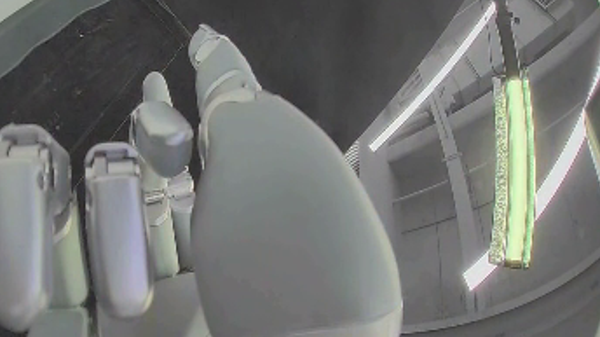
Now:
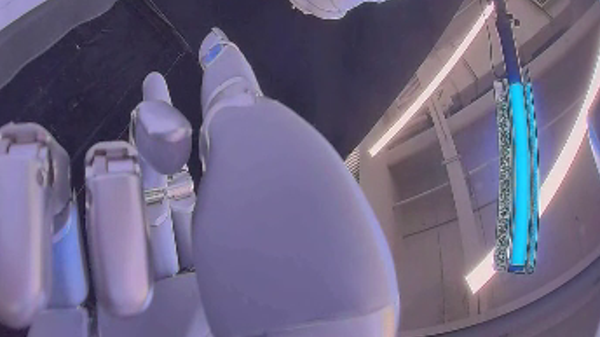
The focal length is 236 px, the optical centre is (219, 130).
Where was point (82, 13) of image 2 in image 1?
[89, 0]
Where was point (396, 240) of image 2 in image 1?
[395, 235]
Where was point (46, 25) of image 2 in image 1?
[54, 11]
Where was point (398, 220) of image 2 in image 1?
[397, 216]
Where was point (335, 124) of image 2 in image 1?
[335, 120]
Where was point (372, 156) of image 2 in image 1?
[372, 151]
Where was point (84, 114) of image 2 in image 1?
[87, 102]
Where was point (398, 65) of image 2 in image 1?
[399, 60]
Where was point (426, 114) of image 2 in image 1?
[427, 111]
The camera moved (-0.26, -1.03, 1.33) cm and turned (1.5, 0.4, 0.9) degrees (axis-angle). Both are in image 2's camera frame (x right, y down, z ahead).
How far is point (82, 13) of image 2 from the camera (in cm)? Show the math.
In image 1: (89, 0)
Lens distortion: too large to triangulate
Estimated depth: about 30.6 cm
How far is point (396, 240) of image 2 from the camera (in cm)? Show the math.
In image 1: (395, 235)
Lens distortion: too large to triangulate
Estimated depth: about 216.0 cm
